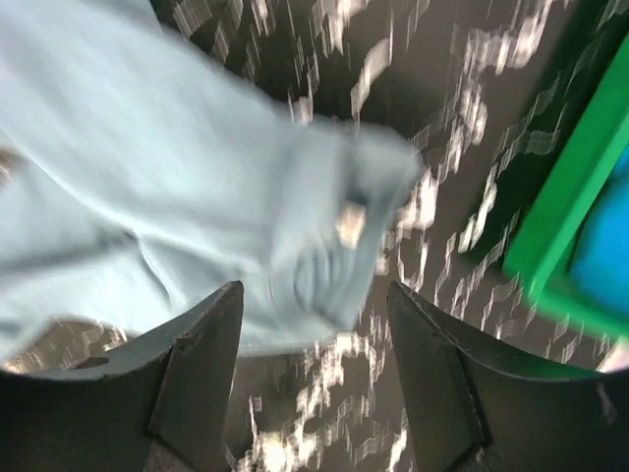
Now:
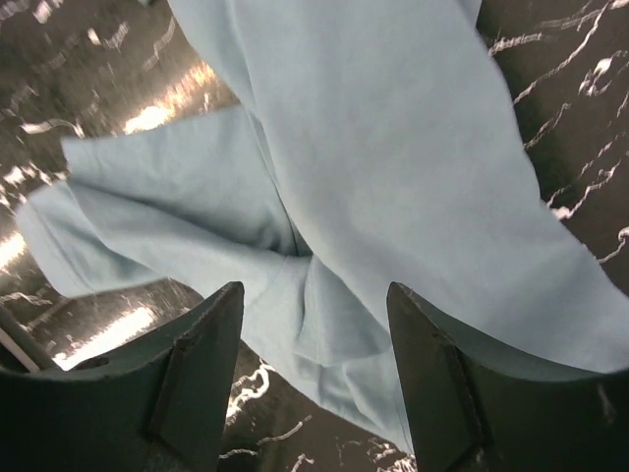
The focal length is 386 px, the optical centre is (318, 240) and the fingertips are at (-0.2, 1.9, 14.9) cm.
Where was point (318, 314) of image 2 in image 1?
[166, 276]
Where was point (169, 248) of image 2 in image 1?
[31, 291]
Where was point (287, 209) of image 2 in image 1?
[109, 216]
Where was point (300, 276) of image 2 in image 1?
[136, 256]
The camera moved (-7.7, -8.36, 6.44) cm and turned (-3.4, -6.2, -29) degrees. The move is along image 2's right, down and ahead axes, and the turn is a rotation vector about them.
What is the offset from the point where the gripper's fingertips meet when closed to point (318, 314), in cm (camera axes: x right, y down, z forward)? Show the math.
Same point in image 1: (166, 276)
Lens distortion: small
With the camera's turn undone = (166, 276) rotated by (3.4, 6.2, 29) degrees = (218, 188)
Disparity in y = 188 − 314 = -126 px
Pixels from centre = 188 − 240 = -52 px
Depth = (focal length × move down − pixels from centre × move ahead) ÷ disparity = (386 × (-8.36) − (-52) × 6.44) ÷ (-126) = (-3226.96 − (-334.88)) ÷ (-126) = -2892.08 ÷ (-126) = 23.0 cm
Right of the camera = (x − centre x) × depth ÷ focal length = (318 − 318) × 23.0 ÷ 386 = 0.0 cm
Down from the camera = (y − centre y) × depth ÷ focal length = (314 − 240) × 23.0 ÷ 386 = 4.4 cm
Offset = (right, down, depth) − fingertips = (0.0, 4.4, 23.0) − (-0.2, 1.9, 14.9) = (0.2, 2.5, 8.1) cm
Between the fingers? no
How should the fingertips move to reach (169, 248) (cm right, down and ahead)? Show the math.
Same point in image 1: (31, 291)
Lens distortion: small
With the camera's turn undone = (31, 291) rotated by (3.4, 6.2, 29) degrees = (104, 140)
Disparity in y = 140 − 248 = -108 px
Pixels from centre = 140 − 240 = -100 px
Depth = (focal length × move down − pixels from centre × move ahead) ÷ disparity = (386 × (-8.36) − (-100) × 6.44) ÷ (-108) = (-3226.96 − (-644)) ÷ (-108) = -2582.96 ÷ (-108) = 23.9 cm
Right of the camera = (x − centre x) × depth ÷ focal length = (169 − 318) × 23.9 ÷ 386 = -9.2 cm
Down from the camera = (y − centre y) × depth ÷ focal length = (248 − 240) × 23.9 ÷ 386 = 0.5 cm
Offset = (right, down, depth) − fingertips = (-9.2, 0.5, 23.9) − (-0.2, 1.9, 14.9) = (-9.0, -1.4, 9.0) cm
Between the fingers? no
